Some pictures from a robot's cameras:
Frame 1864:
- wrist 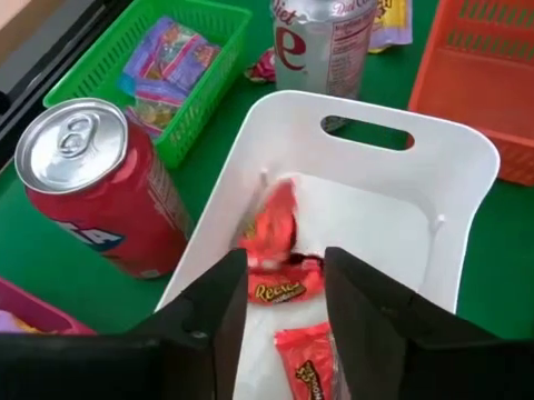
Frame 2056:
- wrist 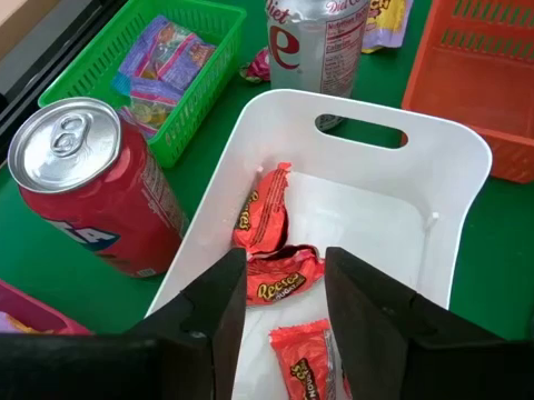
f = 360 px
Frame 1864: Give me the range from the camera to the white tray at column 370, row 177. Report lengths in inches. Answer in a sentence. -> I'd estimate 10.3 in.
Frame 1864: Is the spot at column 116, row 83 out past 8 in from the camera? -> Yes
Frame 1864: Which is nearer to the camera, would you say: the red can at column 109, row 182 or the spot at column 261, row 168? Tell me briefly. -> The red can at column 109, row 182, I think.
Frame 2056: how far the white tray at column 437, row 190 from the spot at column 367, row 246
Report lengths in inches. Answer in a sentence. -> That's roughly 2.3 in.
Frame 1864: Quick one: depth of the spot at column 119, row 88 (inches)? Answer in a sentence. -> That's 12.6 in.
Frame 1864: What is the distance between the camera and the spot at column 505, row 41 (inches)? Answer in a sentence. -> It's about 12.6 in away.
